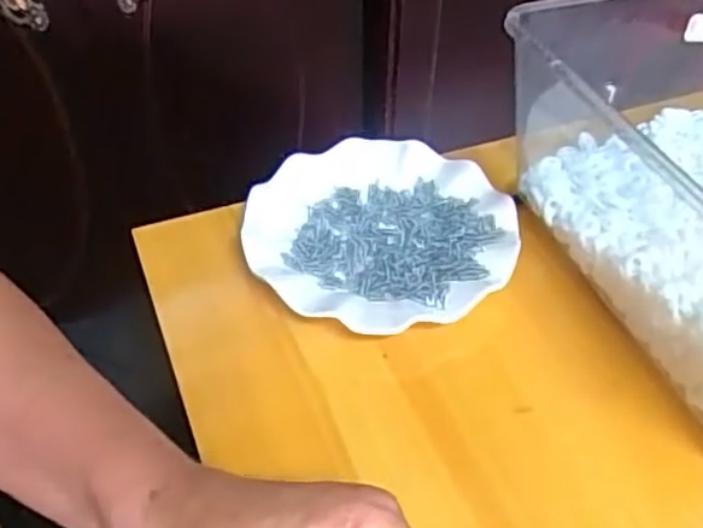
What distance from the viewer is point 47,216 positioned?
85.2cm

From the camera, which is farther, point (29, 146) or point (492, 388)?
point (29, 146)

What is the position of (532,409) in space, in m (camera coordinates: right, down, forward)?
(0.103, 0.083, 0.436)

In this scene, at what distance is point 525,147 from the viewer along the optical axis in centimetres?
59.1

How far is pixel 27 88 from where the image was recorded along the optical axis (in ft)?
2.60

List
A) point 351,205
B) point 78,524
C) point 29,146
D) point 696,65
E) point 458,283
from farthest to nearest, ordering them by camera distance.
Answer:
point 696,65, point 29,146, point 351,205, point 458,283, point 78,524

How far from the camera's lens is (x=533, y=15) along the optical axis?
1.651ft

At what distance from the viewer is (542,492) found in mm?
402

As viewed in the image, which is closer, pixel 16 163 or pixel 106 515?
pixel 106 515

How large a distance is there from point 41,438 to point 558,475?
0.26m

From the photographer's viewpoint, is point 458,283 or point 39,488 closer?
point 39,488

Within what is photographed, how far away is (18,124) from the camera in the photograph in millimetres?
811

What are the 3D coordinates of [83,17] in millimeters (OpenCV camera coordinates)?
(-279, -257, 795)

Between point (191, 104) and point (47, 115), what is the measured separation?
0.16m

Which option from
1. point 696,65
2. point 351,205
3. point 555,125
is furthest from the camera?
point 696,65

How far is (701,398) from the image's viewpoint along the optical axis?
1.363 ft

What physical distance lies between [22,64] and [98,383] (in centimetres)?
56.8

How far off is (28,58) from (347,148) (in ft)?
1.32

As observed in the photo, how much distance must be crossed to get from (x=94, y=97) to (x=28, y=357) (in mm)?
568

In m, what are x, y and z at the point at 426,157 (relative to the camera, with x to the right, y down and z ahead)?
(0.057, -0.081, 0.579)

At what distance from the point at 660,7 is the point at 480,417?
1.025 ft

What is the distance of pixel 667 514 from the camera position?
397mm

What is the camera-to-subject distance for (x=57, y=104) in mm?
812
